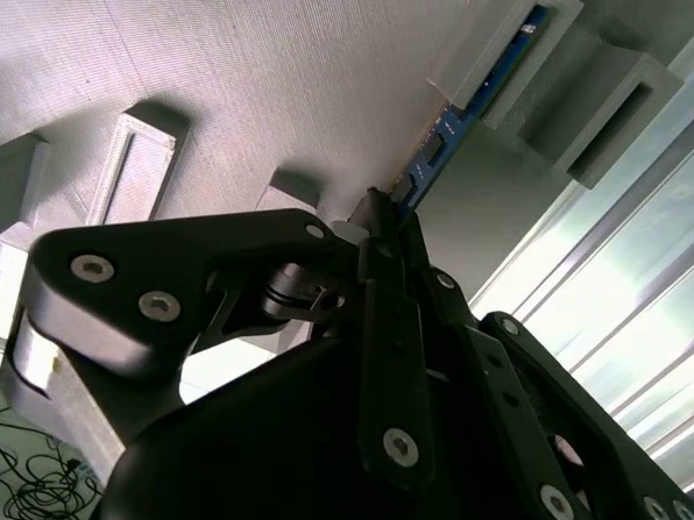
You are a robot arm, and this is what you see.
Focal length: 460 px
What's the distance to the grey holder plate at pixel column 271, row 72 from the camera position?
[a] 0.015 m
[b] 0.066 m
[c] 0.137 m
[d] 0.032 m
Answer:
c
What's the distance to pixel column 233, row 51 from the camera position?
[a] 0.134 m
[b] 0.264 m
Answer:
a
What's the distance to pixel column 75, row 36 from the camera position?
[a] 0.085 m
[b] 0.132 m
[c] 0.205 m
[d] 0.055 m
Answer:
b
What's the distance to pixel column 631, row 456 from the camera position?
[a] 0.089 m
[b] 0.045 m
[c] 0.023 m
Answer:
a
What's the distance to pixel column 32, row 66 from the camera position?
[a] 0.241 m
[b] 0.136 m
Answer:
b
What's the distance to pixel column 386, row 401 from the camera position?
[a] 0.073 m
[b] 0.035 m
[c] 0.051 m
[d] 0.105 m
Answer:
a
